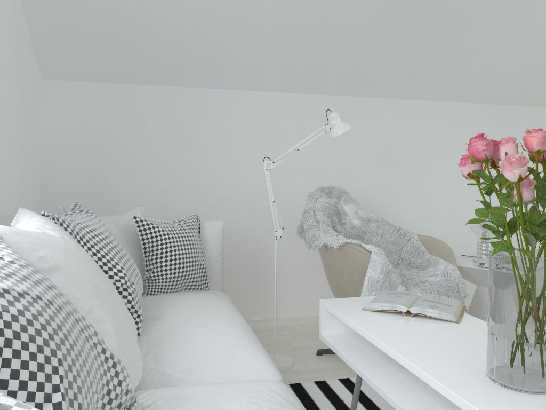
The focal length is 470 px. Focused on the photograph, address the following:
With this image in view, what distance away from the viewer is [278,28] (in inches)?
112

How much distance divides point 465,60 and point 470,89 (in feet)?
1.17

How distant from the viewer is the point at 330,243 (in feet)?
8.00

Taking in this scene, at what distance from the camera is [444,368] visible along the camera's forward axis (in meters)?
1.20

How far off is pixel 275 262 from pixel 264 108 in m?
1.27

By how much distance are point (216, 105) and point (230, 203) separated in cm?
68

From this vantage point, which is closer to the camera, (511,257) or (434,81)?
(511,257)

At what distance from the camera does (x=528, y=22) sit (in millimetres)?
3067

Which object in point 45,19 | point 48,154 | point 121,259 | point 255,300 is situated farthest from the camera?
point 255,300

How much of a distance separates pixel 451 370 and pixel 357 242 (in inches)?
47.7

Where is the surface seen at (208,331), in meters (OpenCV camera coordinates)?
(-0.23, 0.45, 1.67)

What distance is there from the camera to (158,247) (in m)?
2.23

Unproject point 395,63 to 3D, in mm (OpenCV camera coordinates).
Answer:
(841, -969, 3248)

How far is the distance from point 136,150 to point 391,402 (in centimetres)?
237

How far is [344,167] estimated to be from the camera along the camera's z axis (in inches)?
138

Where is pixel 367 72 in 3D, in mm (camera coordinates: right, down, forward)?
(654, -921, 3288)

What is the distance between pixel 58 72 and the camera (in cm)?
295

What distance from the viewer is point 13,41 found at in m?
2.36

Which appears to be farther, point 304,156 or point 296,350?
point 304,156

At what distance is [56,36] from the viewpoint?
8.87ft

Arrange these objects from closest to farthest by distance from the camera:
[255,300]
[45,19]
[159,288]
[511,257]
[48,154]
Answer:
1. [511,257]
2. [159,288]
3. [45,19]
4. [48,154]
5. [255,300]

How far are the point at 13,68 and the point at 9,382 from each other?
6.95 feet

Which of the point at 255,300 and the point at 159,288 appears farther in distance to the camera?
the point at 255,300
